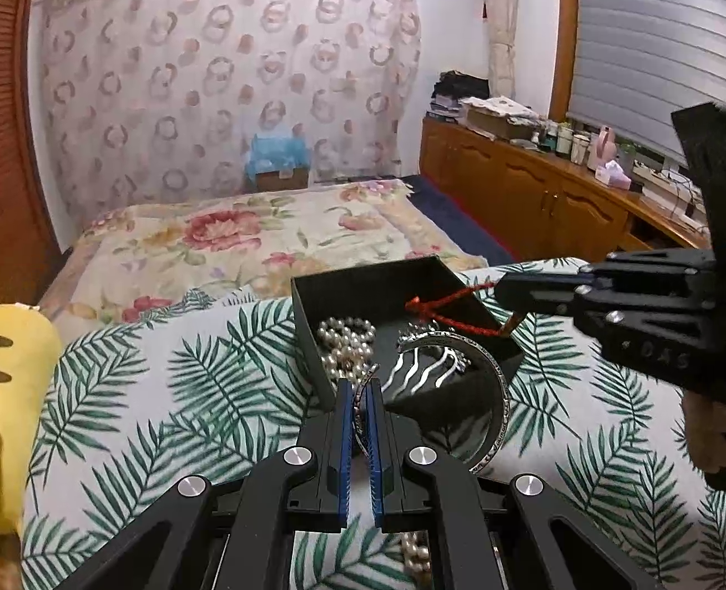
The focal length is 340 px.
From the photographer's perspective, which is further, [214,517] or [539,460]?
[539,460]

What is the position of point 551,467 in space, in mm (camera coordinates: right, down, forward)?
(133, 120, 191)

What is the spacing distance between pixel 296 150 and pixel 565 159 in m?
1.502

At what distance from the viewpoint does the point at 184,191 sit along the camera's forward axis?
1758 mm

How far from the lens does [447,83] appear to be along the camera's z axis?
72.27 inches

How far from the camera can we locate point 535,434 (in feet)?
0.702

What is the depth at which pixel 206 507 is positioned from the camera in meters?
0.060

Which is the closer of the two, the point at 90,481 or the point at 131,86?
the point at 90,481

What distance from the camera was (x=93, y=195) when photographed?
149.2 centimetres

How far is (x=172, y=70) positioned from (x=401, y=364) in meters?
1.971

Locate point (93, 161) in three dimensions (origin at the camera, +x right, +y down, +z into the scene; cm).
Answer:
(-153.5, -78.0, 138.9)

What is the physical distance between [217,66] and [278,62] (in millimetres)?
347

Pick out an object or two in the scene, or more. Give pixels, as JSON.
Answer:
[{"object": "silver bangle", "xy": [499, 409]}, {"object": "red cord bracelet", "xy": [449, 307]}]

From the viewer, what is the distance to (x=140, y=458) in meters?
0.176

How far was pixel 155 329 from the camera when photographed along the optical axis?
27.2 centimetres

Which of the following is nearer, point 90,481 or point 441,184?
point 90,481

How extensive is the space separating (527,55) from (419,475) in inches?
92.62

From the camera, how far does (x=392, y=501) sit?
68 millimetres
